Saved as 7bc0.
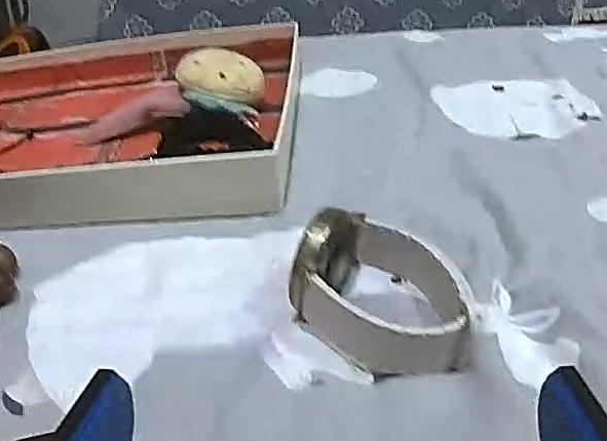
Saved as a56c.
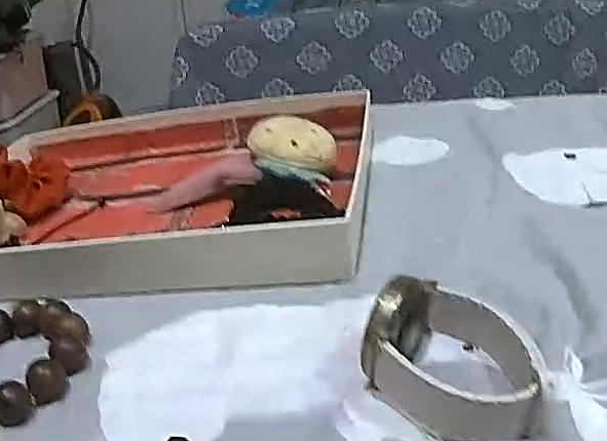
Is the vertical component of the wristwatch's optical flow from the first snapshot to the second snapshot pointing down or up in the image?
down
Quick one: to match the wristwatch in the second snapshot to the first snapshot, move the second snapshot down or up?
up
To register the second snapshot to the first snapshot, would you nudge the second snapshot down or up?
up
